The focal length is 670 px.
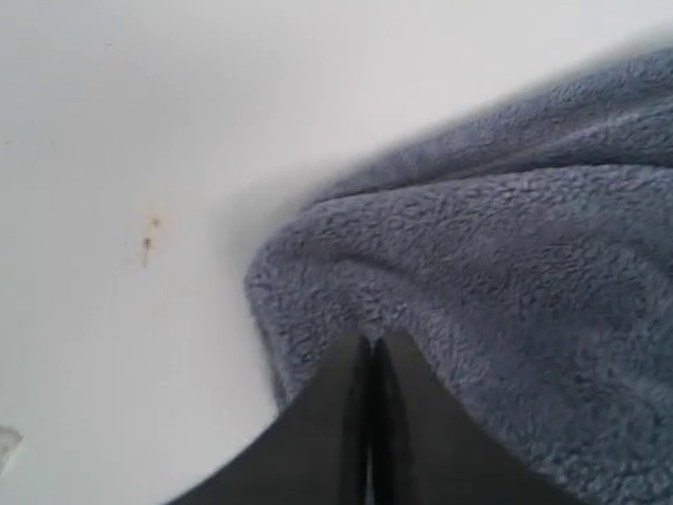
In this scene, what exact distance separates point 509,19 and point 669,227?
9.0 cm

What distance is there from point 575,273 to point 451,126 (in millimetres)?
68

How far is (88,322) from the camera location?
0.276 m

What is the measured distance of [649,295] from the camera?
21.9cm

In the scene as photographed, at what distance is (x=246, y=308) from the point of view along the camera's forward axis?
0.851 ft

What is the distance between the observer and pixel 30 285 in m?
0.283

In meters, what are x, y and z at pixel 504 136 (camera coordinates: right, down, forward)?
(0.059, -0.041, 0.234)

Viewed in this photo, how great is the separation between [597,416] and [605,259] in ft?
0.169

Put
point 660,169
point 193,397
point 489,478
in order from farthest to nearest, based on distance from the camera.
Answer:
1. point 193,397
2. point 660,169
3. point 489,478

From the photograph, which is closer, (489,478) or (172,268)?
(489,478)

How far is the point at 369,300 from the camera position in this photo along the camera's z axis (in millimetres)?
231

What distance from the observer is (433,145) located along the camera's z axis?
0.791 ft

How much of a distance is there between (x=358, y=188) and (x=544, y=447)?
11.0 centimetres

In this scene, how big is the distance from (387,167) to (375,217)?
2.4 cm

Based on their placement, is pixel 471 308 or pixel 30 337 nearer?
pixel 471 308

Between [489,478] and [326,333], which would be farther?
[326,333]

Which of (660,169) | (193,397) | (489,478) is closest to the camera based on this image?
(489,478)

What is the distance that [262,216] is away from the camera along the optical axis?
25.7cm

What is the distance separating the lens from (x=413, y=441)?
7.9cm

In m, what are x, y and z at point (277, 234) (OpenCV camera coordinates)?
(-0.021, -0.007, 0.242)

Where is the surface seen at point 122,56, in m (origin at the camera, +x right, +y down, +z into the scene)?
(-0.086, -0.079, 0.271)

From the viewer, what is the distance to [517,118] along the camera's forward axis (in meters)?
0.233

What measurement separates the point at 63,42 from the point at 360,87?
0.414ft
